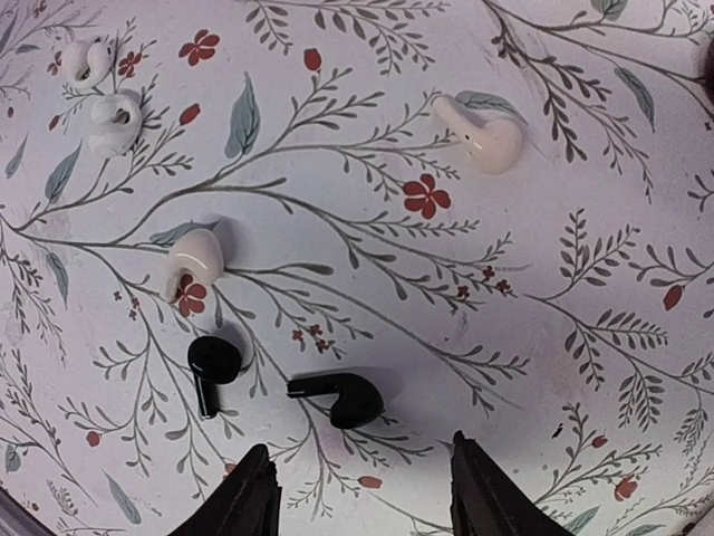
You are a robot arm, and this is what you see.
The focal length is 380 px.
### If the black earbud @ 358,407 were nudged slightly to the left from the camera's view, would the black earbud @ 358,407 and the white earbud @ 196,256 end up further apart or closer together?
closer together

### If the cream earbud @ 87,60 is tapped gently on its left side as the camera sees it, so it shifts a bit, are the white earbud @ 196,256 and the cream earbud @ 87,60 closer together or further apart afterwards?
closer together

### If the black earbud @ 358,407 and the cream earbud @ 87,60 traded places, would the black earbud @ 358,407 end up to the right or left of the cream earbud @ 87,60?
left

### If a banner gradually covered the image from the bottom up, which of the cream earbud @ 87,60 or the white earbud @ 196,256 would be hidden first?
the white earbud

